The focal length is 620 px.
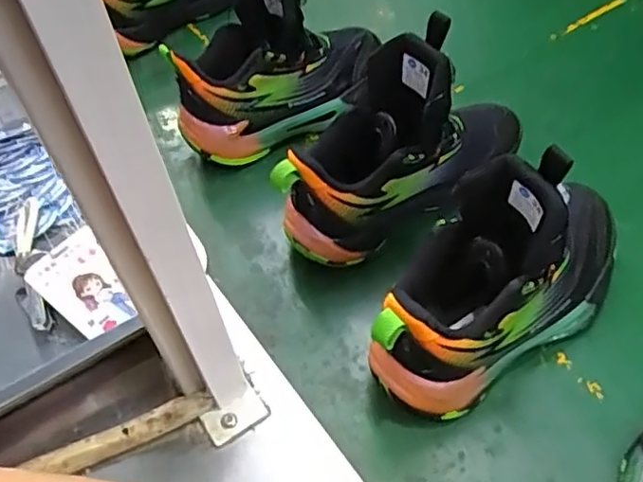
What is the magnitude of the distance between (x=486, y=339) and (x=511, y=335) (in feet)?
0.10

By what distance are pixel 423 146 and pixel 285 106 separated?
7.08 inches

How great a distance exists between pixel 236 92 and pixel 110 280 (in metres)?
0.20

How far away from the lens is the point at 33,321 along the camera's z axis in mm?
457

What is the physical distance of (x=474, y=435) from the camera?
421mm

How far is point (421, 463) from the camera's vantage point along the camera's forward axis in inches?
16.31

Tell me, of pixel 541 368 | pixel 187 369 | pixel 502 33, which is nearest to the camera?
pixel 187 369

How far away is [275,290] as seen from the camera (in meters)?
0.51

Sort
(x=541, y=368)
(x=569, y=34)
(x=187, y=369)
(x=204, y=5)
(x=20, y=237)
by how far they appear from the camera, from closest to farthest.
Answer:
1. (x=187, y=369)
2. (x=541, y=368)
3. (x=20, y=237)
4. (x=569, y=34)
5. (x=204, y=5)

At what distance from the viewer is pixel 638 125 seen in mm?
597

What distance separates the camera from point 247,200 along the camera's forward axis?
22.89 inches

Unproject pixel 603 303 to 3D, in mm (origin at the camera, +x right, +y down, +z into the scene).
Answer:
(211, 47, 467)

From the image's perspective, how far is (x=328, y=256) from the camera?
19.46 inches

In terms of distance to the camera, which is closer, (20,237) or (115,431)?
(115,431)

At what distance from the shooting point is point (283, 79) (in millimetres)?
571

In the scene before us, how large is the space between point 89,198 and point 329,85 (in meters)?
0.37

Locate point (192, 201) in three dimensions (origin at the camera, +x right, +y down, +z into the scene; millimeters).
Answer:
(-123, -38, 587)

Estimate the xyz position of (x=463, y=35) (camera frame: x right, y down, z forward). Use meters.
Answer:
(0.266, -0.387, 1.161)

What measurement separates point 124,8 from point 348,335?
46.6 cm

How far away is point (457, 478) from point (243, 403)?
148mm

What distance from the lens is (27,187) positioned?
0.54 metres

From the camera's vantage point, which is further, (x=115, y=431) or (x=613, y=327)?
(x=613, y=327)

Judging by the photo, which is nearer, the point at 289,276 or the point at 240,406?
the point at 240,406
